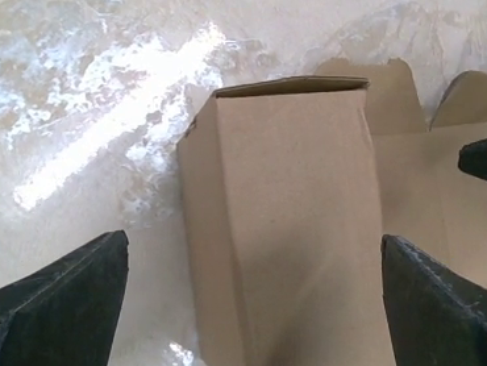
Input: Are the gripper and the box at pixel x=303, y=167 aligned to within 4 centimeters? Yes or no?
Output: Yes
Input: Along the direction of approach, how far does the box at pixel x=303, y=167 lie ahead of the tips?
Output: 1.4 inches
